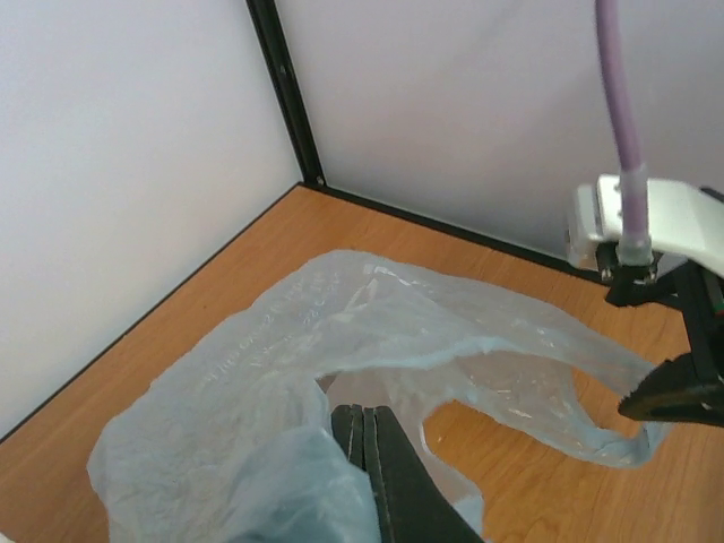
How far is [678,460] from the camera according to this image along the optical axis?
38.8cm

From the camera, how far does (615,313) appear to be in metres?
0.499

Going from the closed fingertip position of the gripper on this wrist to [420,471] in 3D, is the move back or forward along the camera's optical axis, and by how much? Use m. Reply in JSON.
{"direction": "back", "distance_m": 0.031}

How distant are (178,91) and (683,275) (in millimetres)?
608

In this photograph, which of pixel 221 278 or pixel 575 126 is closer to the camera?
pixel 575 126

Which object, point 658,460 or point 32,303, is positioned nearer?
point 658,460

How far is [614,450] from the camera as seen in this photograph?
391mm

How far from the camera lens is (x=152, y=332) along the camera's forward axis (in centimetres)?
62.3

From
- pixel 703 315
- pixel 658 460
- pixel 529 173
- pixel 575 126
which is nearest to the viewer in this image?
pixel 703 315

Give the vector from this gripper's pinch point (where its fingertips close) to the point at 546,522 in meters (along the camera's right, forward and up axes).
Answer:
(0.161, 0.281, -0.179)

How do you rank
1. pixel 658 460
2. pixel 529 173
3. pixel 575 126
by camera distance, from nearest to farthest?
pixel 658 460
pixel 575 126
pixel 529 173

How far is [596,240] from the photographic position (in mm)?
209

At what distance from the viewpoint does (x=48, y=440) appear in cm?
53.2

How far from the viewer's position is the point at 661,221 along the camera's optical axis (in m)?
0.204

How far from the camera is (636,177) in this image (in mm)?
174

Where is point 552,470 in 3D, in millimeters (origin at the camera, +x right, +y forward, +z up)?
(179, 403, -181)

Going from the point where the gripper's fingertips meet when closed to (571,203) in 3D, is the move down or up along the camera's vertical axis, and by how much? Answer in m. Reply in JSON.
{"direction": "up", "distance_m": 0.072}

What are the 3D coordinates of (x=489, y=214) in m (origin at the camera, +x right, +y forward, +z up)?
(0.197, 0.665, 0.088)

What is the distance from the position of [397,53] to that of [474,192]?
221 millimetres

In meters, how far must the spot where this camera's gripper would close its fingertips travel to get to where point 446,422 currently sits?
0.388

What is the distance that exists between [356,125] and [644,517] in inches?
23.82

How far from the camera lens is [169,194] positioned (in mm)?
636

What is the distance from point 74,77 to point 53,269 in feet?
0.758

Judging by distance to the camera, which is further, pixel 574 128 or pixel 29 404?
pixel 29 404

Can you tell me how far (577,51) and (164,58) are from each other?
0.491 metres

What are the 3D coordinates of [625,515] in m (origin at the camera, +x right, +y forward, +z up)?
(0.225, 0.369, -0.204)

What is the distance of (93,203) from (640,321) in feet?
2.199
